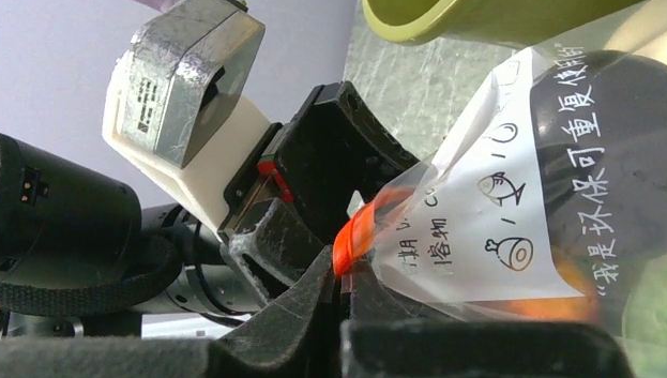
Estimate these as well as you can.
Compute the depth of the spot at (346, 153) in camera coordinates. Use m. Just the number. 0.210
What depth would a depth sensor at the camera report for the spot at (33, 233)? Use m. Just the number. 0.171
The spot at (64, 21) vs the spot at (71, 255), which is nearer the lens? spot at (71, 255)
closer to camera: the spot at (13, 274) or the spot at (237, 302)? spot at (13, 274)
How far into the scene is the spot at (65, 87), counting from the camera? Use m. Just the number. 0.610
